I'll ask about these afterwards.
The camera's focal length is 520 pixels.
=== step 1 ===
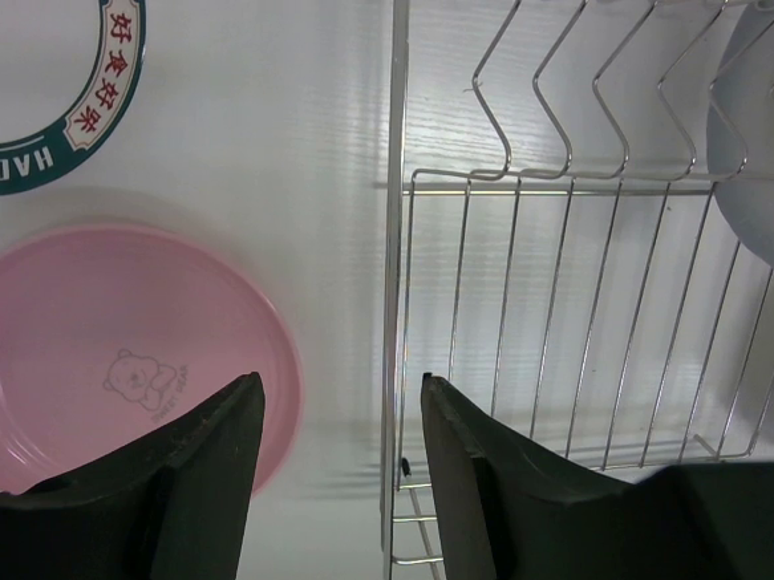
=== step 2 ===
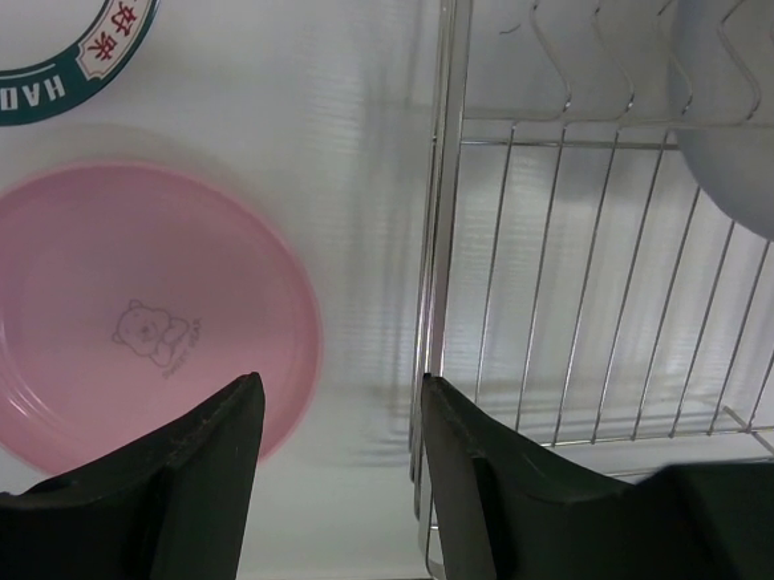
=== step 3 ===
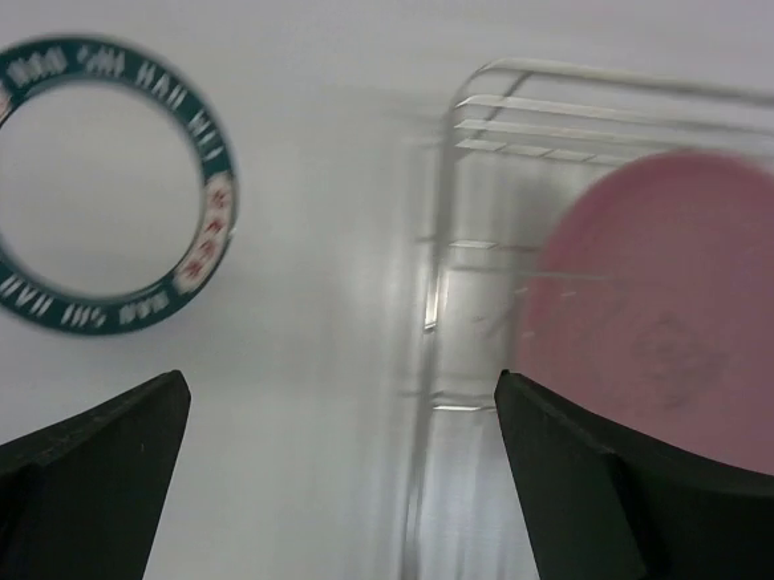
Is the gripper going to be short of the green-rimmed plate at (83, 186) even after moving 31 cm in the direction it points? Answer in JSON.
{"estimate": false}

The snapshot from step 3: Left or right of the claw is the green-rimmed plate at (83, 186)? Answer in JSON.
{"estimate": "left"}

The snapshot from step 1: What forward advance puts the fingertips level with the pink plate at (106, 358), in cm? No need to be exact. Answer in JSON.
{"estimate_cm": 10}

